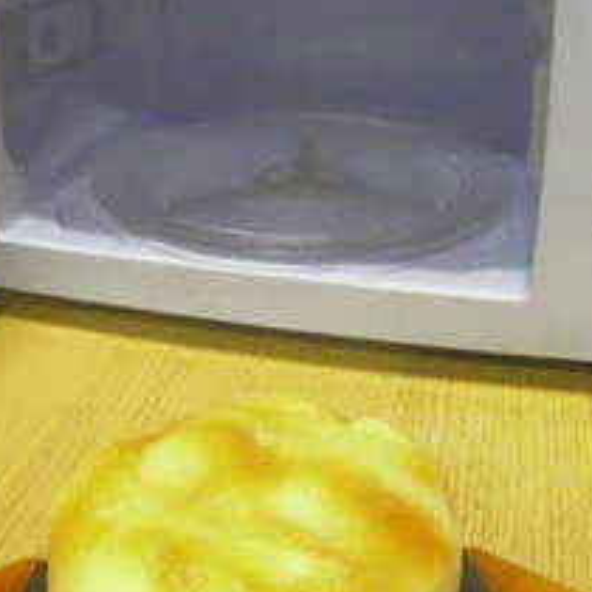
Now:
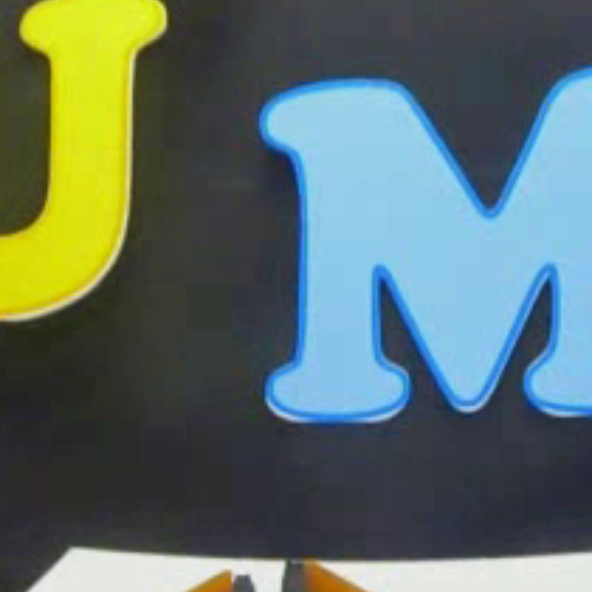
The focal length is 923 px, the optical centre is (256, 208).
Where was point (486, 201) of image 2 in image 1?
out of view
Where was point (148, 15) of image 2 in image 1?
out of view
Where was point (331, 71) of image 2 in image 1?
out of view
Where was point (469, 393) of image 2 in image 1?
out of view
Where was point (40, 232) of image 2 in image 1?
out of view
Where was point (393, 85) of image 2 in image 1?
out of view
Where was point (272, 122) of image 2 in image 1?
out of view
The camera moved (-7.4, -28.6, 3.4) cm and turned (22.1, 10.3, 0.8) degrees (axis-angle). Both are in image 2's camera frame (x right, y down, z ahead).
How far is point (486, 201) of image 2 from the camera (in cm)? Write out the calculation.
Same point in image 1: out of view, so can't triangulate
Estimated depth ≈ 66.3 cm
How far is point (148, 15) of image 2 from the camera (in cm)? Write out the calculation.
Same point in image 1: out of view, so can't triangulate
Estimated depth ≈ 72.6 cm
